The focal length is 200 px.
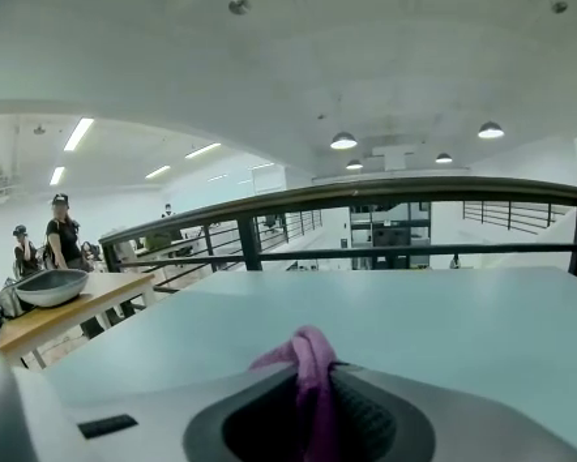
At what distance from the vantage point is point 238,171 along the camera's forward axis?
5118mm

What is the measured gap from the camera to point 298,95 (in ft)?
11.068

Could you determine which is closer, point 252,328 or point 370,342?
point 370,342

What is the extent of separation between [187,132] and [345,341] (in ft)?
9.738

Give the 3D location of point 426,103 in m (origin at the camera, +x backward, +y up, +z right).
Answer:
(-3.118, 2.694, 2.634)

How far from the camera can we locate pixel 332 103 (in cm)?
356.7

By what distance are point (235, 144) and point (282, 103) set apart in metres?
1.351

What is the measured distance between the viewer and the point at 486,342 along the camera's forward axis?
16.6cm

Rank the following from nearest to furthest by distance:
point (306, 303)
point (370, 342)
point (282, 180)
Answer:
point (370, 342) < point (306, 303) < point (282, 180)

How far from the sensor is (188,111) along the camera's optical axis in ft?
7.290

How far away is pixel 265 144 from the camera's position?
3700 millimetres

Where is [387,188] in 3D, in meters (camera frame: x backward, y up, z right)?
(-0.567, 0.140, 0.302)

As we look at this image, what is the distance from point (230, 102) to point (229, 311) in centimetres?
319.3

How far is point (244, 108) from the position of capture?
2986 mm

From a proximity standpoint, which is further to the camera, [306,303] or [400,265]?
[400,265]

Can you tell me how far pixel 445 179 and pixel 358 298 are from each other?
0.472 metres

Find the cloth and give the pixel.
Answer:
[308,457]

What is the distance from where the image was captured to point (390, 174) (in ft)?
17.308
